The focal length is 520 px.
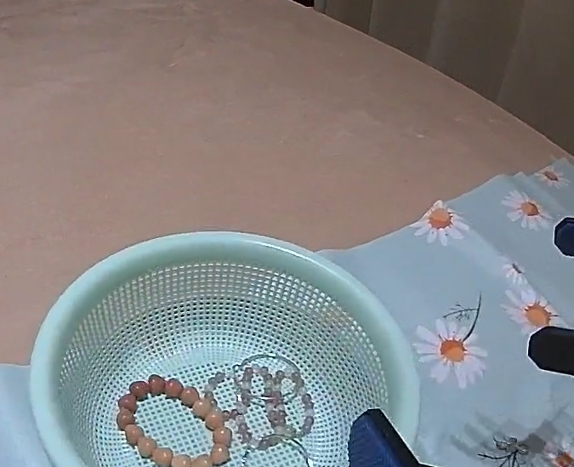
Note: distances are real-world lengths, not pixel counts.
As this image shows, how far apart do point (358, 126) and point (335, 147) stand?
0.241ft

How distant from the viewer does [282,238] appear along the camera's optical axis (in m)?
0.458

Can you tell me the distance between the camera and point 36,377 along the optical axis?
23.3cm

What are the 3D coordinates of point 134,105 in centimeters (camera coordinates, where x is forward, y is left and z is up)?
(61.3, 18.1, 16.0)

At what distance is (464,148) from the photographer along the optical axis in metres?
0.659

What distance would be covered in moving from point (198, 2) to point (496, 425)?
3.119ft

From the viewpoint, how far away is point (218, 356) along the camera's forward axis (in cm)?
35.8

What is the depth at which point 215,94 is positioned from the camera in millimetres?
657

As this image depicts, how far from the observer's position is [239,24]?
0.908m

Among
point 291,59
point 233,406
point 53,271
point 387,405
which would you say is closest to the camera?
point 387,405

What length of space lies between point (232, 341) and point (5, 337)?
0.535 ft

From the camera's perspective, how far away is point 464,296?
0.435m

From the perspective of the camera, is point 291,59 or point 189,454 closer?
point 189,454

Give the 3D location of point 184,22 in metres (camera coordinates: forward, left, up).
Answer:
(0.885, 0.168, 0.384)

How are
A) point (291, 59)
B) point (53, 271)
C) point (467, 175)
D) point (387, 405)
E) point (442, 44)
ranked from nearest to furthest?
point (387, 405), point (53, 271), point (467, 175), point (291, 59), point (442, 44)

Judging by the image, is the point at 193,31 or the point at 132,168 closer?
the point at 132,168

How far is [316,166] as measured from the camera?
1.828 ft

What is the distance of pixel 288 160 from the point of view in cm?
55.7

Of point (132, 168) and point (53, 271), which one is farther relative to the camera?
point (132, 168)

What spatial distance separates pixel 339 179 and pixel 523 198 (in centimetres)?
21.6

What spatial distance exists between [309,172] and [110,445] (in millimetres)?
347

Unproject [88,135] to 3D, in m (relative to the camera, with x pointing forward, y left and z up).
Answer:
(0.545, 0.215, 0.112)

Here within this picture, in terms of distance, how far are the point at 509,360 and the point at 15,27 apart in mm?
935
